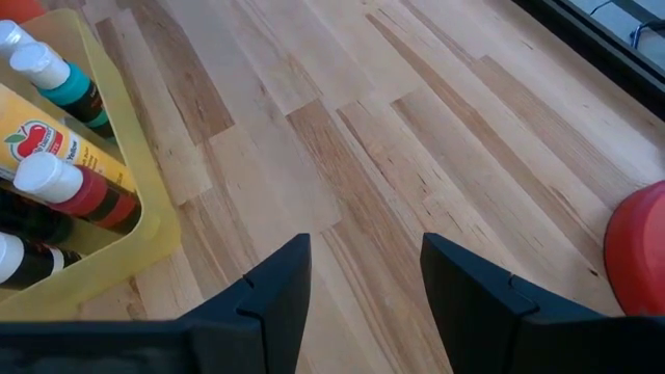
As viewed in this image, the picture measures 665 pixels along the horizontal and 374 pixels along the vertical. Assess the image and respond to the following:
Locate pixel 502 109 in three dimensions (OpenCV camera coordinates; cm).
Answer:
(14.9, -7.1, 30.6)

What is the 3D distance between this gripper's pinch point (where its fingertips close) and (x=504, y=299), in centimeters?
5.1

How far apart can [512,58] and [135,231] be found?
1.172ft

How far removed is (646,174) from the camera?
0.889 ft

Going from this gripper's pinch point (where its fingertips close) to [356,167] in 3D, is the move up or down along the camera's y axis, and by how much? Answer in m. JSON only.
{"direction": "up", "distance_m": 0.035}

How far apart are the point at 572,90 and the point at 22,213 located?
0.470 meters

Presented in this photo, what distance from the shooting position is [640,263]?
223 millimetres

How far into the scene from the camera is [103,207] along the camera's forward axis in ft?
0.770

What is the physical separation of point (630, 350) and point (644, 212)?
0.270 meters

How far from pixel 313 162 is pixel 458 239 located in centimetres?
13.8

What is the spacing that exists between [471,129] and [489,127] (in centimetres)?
1.7

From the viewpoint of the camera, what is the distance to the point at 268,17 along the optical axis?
0.378 m

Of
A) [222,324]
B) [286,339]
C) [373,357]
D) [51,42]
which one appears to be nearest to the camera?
[222,324]

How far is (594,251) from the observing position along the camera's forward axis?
0.251m

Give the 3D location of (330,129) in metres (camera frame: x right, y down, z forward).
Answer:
(-0.008, -0.053, 0.313)

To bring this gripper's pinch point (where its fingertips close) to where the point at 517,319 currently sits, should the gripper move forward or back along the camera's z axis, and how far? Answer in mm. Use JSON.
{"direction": "back", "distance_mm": 52}

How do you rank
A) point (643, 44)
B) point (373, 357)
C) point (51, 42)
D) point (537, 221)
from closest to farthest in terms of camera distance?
point (373, 357) < point (537, 221) < point (51, 42) < point (643, 44)

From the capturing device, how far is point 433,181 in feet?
0.933

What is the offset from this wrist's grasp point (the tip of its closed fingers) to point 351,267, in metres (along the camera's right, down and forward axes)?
(-0.001, 0.044, 0.153)

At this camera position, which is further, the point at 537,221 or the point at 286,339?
the point at 537,221

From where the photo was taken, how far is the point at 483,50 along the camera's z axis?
13.15 inches

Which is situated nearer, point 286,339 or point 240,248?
point 286,339

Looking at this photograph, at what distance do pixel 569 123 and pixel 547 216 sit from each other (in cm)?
9.4

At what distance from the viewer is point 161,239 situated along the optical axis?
9.91 inches

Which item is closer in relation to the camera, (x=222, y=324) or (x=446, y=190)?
(x=222, y=324)

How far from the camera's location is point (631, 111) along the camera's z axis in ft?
0.964

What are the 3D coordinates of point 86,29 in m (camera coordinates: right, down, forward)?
(-0.237, -0.147, 0.311)
